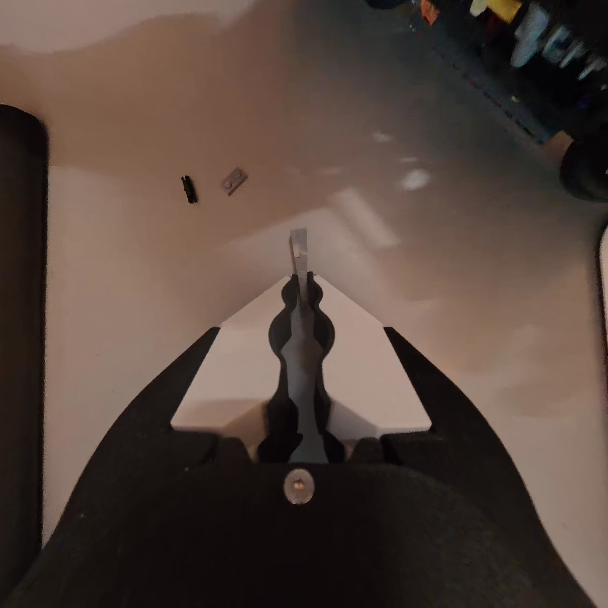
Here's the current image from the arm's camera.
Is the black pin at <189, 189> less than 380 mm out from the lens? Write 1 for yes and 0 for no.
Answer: 1
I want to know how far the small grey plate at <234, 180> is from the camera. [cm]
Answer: approx. 16.1 cm
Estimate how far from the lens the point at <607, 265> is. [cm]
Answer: approx. 14.0 cm
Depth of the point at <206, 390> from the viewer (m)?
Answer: approx. 0.071 m
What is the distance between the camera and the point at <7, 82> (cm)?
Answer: approx. 17.9 cm
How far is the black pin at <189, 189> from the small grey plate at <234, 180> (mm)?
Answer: approx. 28 mm
